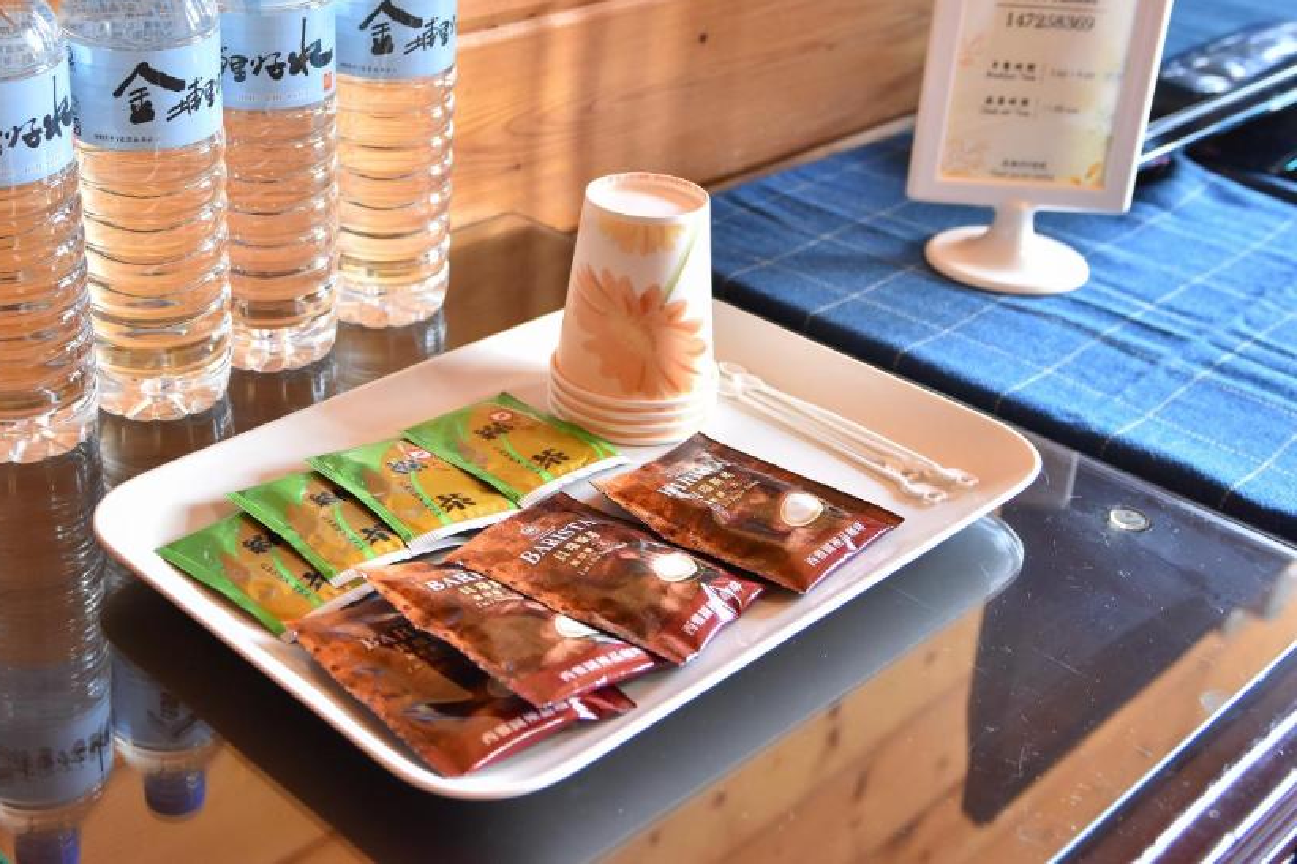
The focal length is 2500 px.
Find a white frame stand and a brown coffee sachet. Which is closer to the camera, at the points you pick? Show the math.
White frame stand: pixel (1021, 198), depth ≈ 126.3 cm
Brown coffee sachet: pixel (436, 687), depth ≈ 86.9 cm
Compare the depths: 86.9 < 126.3
Answer: brown coffee sachet
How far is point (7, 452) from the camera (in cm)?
102.7
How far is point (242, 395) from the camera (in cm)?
108.9
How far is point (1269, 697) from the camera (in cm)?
93.4
